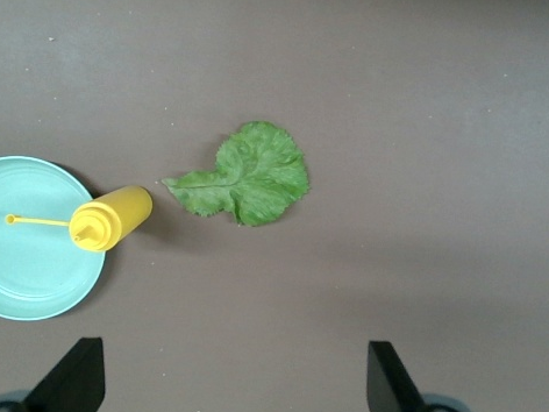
What is the current distance between the fingertips and the green lettuce leaf (cm)? Leave out the unit.
Answer:
38.7
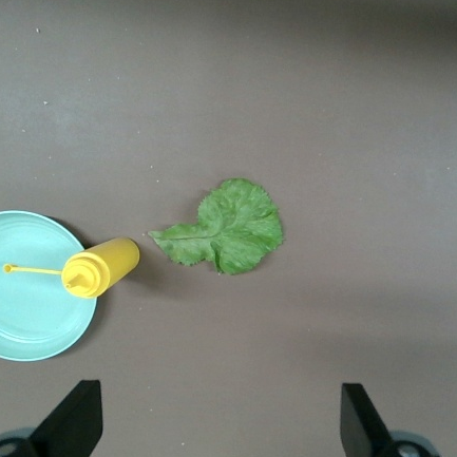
What is the current distance between the fingertips and the green lettuce leaf (cm)? Leave out the unit.
Answer:
38.2
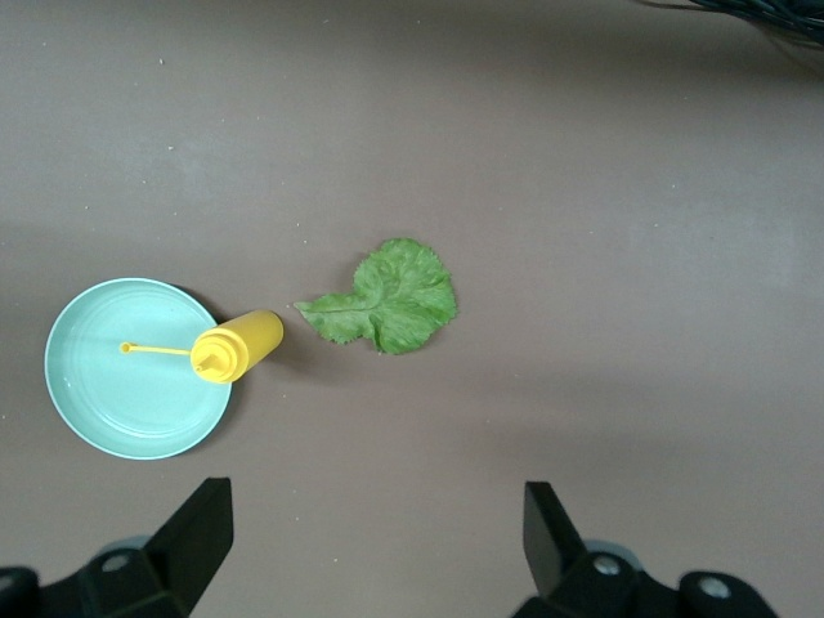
What is the current distance between the fingertips and the green lettuce leaf (cm)? Leave out the unit.
Answer:
38.6
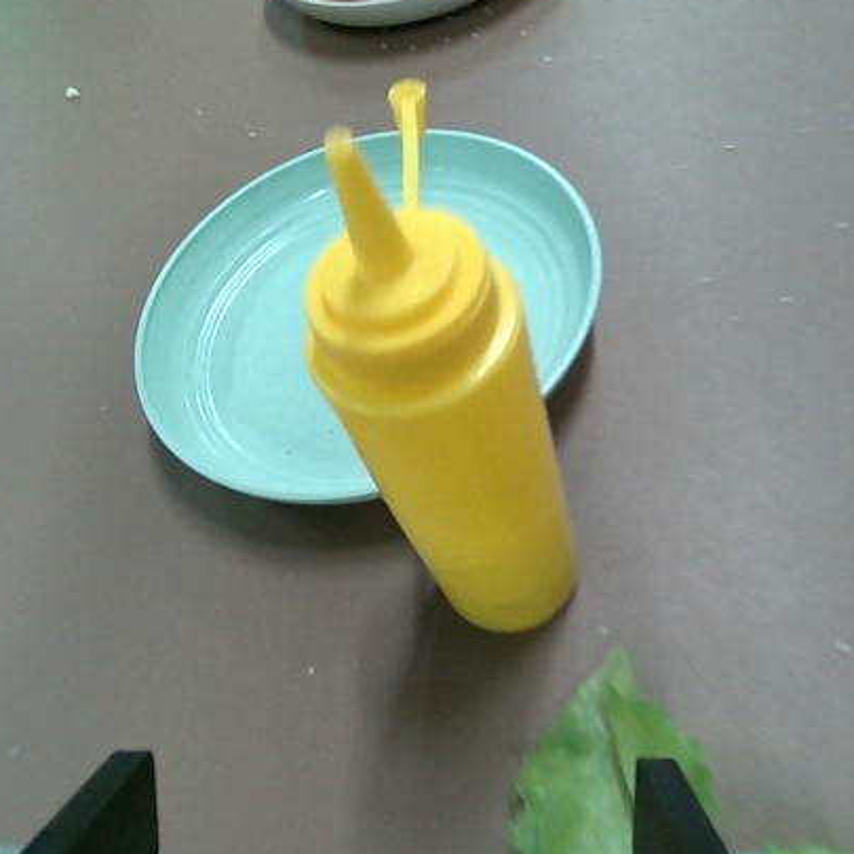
What is the current distance between the fingertips and the yellow mustard bottle (cm)? Leave out the unit.
Answer:
8.3
